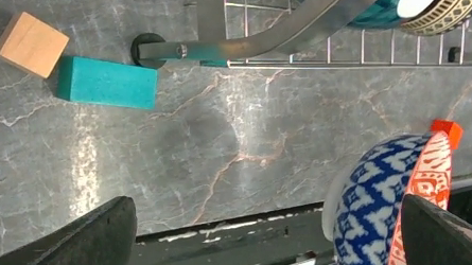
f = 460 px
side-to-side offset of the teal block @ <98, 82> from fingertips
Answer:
Left by 4 inches.
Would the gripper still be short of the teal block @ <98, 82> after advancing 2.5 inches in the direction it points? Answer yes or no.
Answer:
Yes.
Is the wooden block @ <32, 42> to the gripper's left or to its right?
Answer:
Left.
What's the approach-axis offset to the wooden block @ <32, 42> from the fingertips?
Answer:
4 inches.
